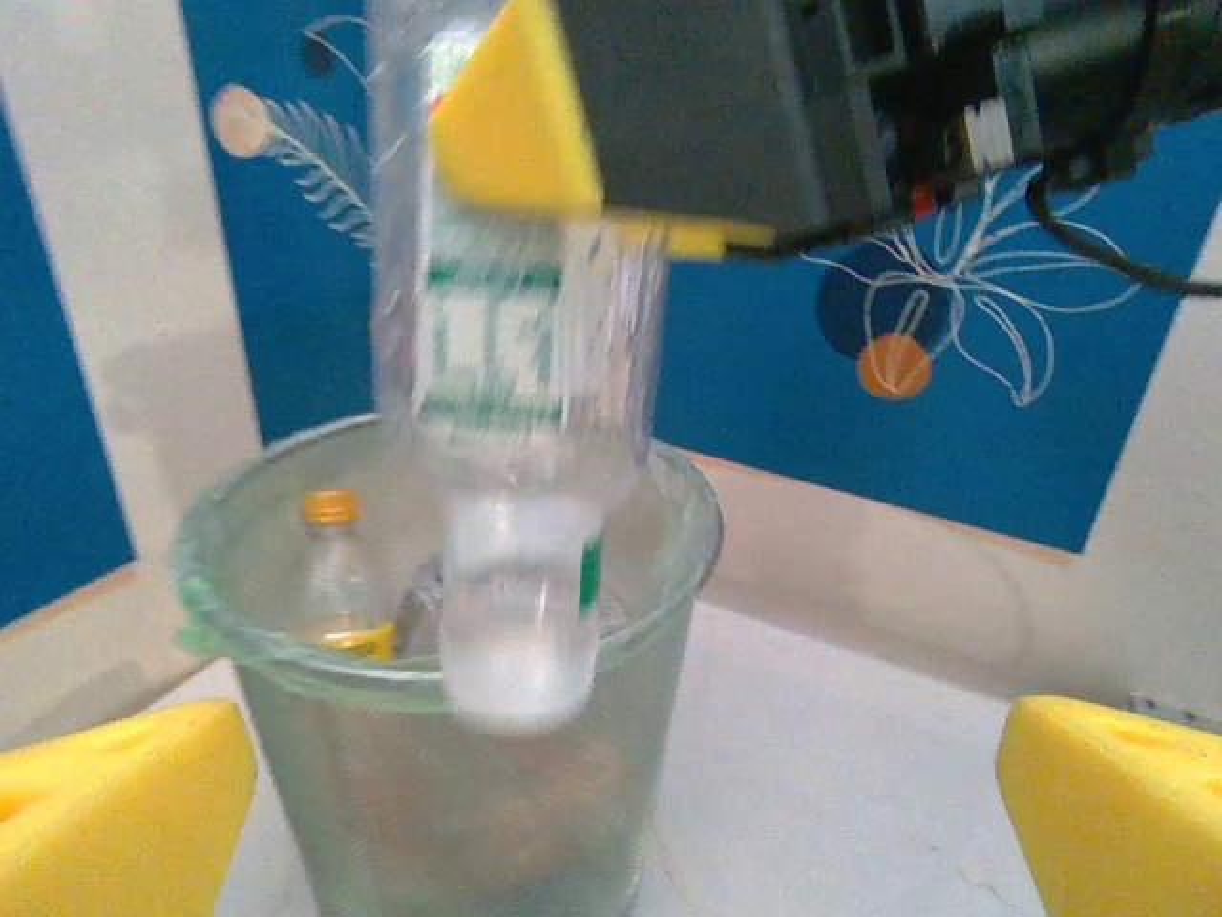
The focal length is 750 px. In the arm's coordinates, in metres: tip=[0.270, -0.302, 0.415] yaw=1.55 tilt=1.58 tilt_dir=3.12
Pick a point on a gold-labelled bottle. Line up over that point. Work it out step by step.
Gold-labelled bottle: at (346, 597)
Going straight down, the gripper lands: below the picture
Gap right in the picture: about -0.148 m
Gap up in the picture: about 0.279 m
Picture right, in the arm's axes = (cos(yaw), sin(yaw)) = (cos(1.55), sin(1.55)) = (0.021, 1.000)
Picture up, in the arm's axes = (-sin(yaw), cos(yaw)) = (-1.000, 0.021)
Move = gap right * picture right + gap up * picture up = -0.148 * (0.021, 1.000) + 0.279 * (-1.000, 0.021) = (-0.282, -0.142) m
New position = tip + move = (0.270, -0.302) + (-0.282, -0.142) = (-0.012, -0.444) m
Length of the move = sqrt((-0.282)^2 + (-0.142)^2) = 0.316 m
Lined up before the move (within 0.02 m)? 0.316 >= 0.02, so no
